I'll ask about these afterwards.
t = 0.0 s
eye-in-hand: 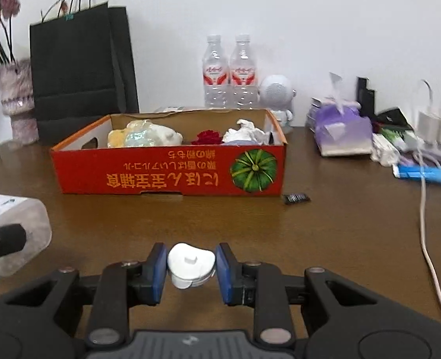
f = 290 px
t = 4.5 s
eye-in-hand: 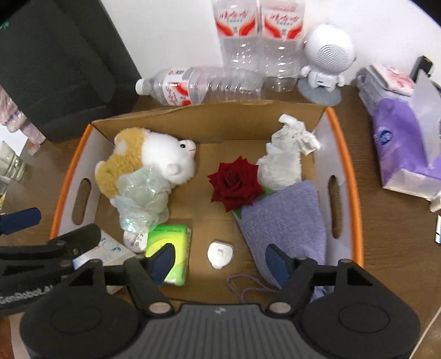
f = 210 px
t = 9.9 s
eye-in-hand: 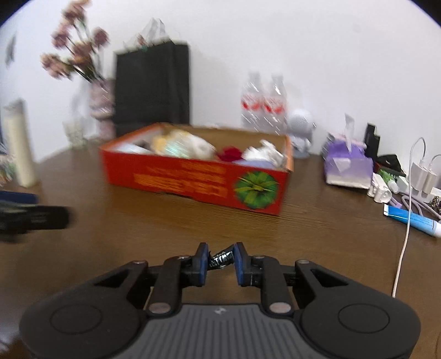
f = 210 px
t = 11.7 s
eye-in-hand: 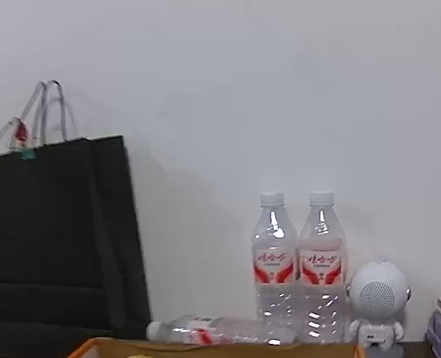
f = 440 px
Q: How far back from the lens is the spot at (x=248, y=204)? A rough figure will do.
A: 630 mm
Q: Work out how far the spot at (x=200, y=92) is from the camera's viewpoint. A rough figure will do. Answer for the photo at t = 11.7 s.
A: 633 mm
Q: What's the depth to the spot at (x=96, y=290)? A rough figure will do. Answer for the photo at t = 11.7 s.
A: 564 mm
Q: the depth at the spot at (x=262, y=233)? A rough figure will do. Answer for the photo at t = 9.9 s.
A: 259 mm
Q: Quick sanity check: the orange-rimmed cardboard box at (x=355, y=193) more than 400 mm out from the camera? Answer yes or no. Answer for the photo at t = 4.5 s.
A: no
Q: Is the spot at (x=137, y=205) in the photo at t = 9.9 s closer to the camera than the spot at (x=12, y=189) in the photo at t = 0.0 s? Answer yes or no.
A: yes
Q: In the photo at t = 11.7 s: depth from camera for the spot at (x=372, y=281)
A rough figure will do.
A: 529 mm
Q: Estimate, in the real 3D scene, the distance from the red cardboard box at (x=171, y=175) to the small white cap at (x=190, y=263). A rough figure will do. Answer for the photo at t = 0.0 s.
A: 261 mm
